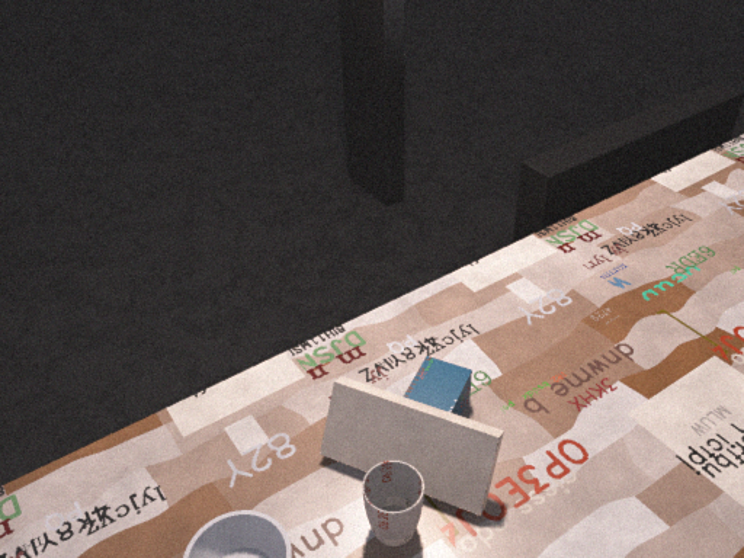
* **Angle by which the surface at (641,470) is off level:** 0 degrees
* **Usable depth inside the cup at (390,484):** 0.056m
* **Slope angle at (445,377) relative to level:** 0 degrees
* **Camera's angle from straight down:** 51 degrees
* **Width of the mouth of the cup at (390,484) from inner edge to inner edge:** 0.049m
